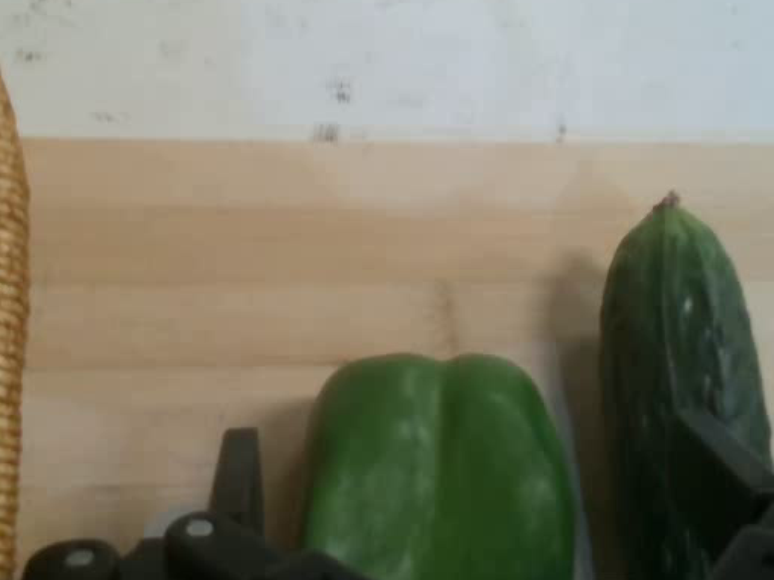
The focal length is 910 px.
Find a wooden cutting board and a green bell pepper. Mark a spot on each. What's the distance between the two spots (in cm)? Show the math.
Wooden cutting board: at (209, 274), depth ≈ 26.7 cm
Green bell pepper: at (443, 486), depth ≈ 20.2 cm
Difference across the image ≈ 7.5 cm
Depth difference = 26.7 - 20.2 = 6.5 cm
Straight-line distance = √(difference across the image² + depth difference²) = √(7.5² + 6.5²) = 9.9 cm
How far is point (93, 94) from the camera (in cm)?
28.3
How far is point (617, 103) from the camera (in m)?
0.306
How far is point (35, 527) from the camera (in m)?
0.240
